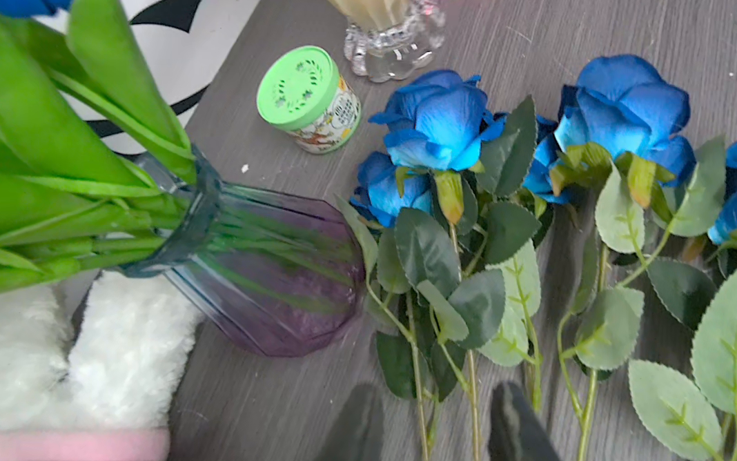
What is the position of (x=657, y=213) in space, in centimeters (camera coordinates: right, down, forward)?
(14.5, -0.8, 21.7)

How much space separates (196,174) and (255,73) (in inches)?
11.38

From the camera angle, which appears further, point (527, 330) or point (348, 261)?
point (348, 261)

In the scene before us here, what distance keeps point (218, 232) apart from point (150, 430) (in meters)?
0.161

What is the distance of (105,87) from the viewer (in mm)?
152

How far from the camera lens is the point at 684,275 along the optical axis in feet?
0.723

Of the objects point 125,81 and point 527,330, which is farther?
point 527,330

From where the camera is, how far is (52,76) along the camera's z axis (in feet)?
0.469

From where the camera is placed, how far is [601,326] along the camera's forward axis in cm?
20.6

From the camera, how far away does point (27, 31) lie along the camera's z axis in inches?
5.00

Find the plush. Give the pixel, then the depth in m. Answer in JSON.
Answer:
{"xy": [38, 366], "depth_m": 0.329}

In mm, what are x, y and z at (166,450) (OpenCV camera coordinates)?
(-125, 127, 340)

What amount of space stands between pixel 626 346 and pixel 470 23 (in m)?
0.270

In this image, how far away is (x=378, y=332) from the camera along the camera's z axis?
305 mm

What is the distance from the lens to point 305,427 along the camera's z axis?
318 mm

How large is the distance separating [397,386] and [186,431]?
162mm

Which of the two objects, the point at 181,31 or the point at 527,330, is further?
the point at 181,31

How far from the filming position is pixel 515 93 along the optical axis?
12.73 inches

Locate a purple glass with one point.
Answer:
[268, 295]
